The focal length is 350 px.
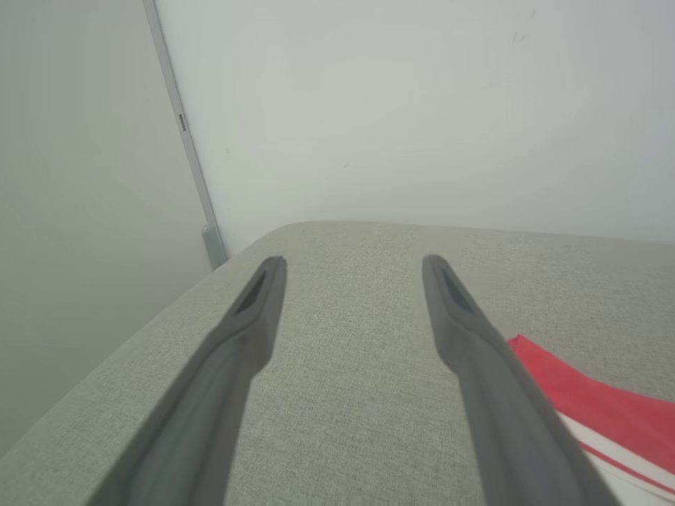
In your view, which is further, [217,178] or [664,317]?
[217,178]

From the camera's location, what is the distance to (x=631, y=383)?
226mm

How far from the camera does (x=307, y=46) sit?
0.65 m

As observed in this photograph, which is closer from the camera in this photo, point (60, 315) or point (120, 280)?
point (60, 315)

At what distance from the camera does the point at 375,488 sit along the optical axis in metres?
0.21

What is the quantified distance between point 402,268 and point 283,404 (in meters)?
0.20

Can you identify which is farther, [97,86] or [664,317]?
[97,86]

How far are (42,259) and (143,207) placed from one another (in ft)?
0.70

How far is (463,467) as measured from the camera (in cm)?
20.7

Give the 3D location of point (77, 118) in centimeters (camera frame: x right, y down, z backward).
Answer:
(-45.6, -23.7, -62.3)

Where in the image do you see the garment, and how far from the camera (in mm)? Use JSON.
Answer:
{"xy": [664, 422], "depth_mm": 196}

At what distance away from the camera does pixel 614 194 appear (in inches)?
21.73

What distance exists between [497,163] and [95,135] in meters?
0.74

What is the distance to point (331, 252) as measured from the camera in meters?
0.47

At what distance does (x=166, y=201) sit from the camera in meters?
0.83

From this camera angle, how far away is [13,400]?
1.960ft

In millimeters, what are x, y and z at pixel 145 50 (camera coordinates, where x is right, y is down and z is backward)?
(-393, -416, -713)
